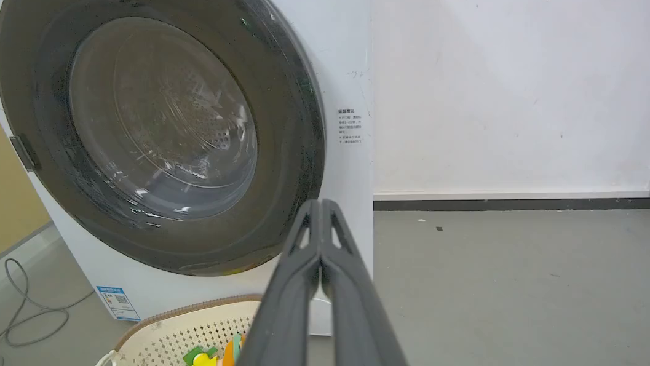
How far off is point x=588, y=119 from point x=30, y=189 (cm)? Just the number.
177.6
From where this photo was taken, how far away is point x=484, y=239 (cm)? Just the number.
89.1
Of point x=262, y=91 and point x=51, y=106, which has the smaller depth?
point x=262, y=91
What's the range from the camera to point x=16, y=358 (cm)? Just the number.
63.6
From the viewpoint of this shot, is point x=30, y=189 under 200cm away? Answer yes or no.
Yes.
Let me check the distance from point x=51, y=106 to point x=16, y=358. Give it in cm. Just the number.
65.5
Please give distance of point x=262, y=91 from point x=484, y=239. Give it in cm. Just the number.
80.7
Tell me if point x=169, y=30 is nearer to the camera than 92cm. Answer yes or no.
Yes.
